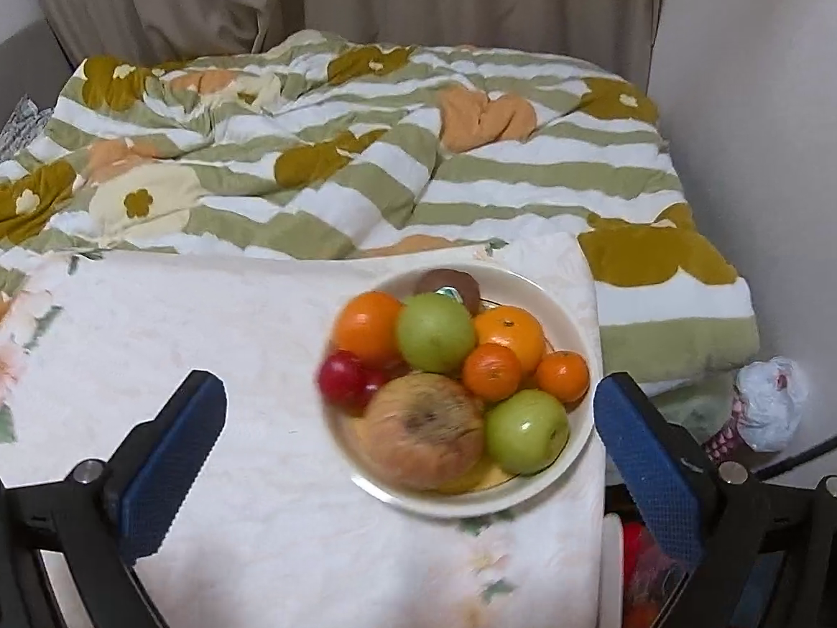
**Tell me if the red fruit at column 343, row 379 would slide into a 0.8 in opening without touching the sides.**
no

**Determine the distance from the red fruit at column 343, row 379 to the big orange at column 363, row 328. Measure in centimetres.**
Just about 3.9 cm.

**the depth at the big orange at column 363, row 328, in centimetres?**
Close to 29.6 cm.

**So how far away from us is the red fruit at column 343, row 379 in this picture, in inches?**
The camera is 10.8 in from the red fruit at column 343, row 379.

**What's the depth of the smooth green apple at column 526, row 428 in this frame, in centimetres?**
Maybe 24.0 cm.

